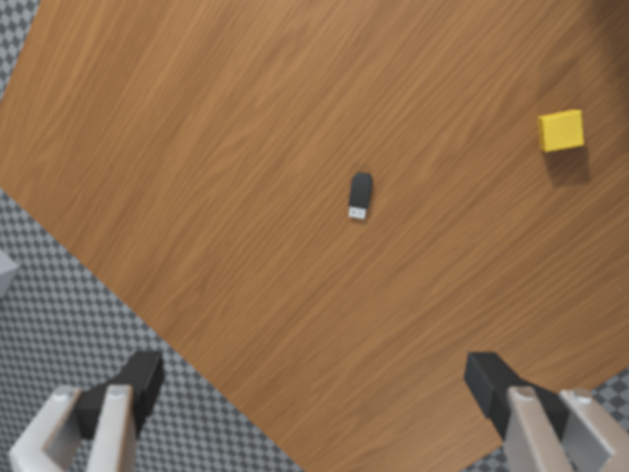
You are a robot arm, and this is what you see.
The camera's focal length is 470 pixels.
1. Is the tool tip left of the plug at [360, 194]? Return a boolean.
true
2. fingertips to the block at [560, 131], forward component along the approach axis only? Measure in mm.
226 mm
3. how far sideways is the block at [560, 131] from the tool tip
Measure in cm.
19.2 cm right
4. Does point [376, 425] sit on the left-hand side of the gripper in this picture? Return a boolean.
false
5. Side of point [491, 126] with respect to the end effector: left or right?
right
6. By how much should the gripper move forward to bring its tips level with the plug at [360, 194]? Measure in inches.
11.2 in
